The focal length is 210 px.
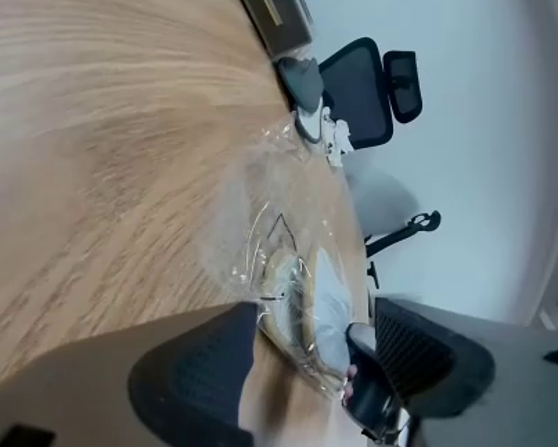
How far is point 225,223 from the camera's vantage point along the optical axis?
0.135 m

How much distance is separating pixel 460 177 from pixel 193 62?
1.753 meters

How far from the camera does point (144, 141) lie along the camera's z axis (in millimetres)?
91

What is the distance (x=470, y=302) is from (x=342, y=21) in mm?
2917

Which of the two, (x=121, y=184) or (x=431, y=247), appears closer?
(x=121, y=184)

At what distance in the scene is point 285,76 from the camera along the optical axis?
0.259 metres

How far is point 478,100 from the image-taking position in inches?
33.85

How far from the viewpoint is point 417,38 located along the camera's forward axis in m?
0.822

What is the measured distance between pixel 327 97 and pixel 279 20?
687mm

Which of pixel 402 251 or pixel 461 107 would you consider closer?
pixel 461 107

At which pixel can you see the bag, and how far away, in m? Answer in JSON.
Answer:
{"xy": [267, 252], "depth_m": 0.173}

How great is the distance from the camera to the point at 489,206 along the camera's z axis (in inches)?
46.45

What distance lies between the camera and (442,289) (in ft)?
5.681

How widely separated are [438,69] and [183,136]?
1.583m

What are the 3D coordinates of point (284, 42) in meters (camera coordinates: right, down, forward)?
(-0.001, -0.248, 0.229)

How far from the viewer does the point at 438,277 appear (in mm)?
1672

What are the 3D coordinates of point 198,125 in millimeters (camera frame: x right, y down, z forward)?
(-53, -62, 125)

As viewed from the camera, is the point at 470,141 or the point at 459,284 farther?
the point at 459,284
